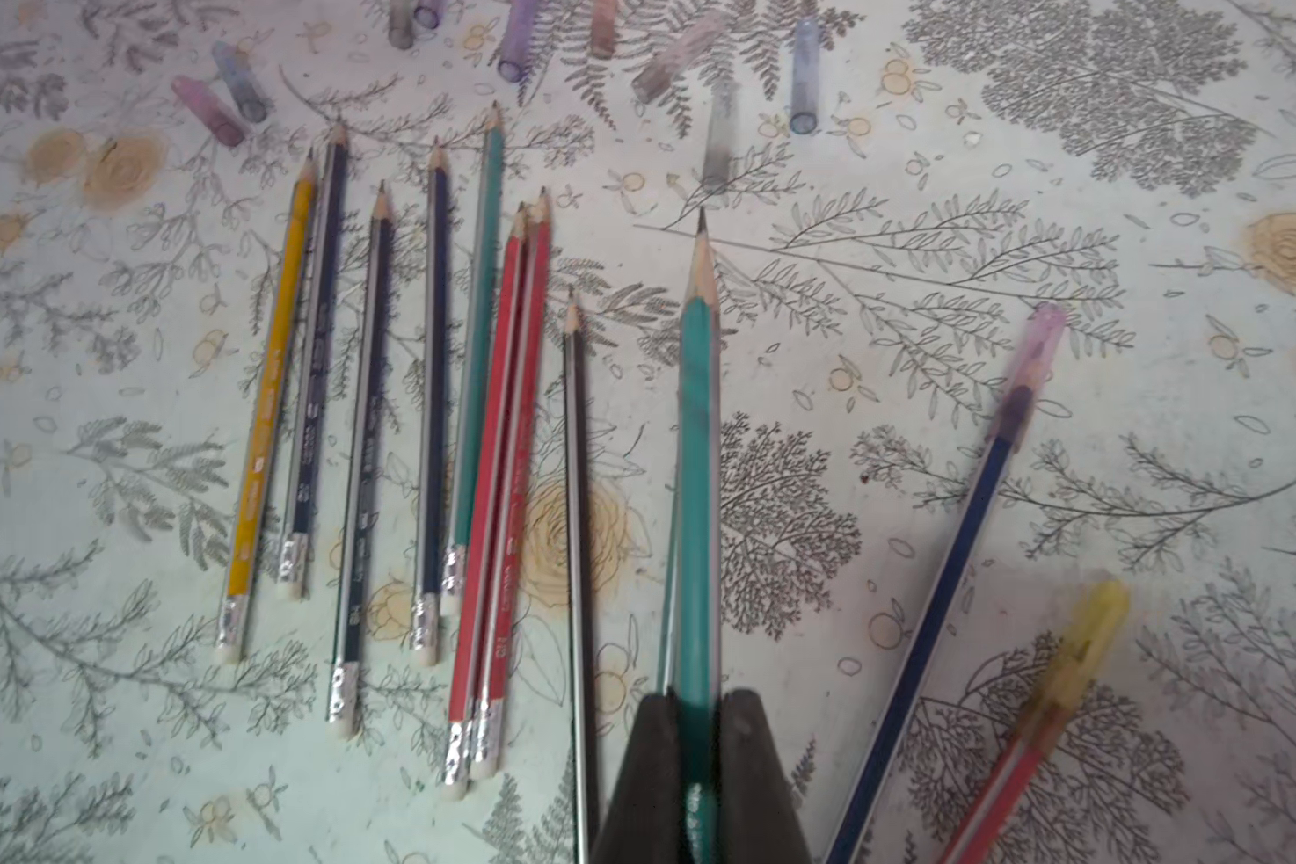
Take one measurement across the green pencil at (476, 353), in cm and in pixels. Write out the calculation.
Real size: about 17.9 cm
Edges: (451, 613), (500, 114)
Size in the image = sqrt((500 - 451)^2 + (613 - 114)^2) = 501 px
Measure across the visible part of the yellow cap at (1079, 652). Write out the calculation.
Real size: about 3.6 cm
Edges: (1053, 704), (1117, 580)
Size in the image = sqrt((1117 - 1053)^2 + (704 - 580)^2) = 140 px
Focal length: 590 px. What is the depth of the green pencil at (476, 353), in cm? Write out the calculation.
Distance from the camera = focal length * real size / size in the image = 590 * 17.9 / 501 = 21.1 cm
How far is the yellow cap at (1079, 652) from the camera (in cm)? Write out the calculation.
Distance from the camera = focal length * real size / size in the image = 590 * 3.6 / 140 = 15.2 cm
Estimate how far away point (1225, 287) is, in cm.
19.3
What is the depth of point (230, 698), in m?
0.182
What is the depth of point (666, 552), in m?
0.182
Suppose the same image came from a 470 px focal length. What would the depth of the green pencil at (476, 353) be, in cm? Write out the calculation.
Distance from the camera = focal length * real size / size in the image = 470 * 17.9 / 501 = 16.8 cm
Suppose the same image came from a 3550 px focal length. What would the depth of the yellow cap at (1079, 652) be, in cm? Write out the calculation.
Distance from the camera = focal length * real size / size in the image = 3550 * 3.6 / 140 = 91.3 cm
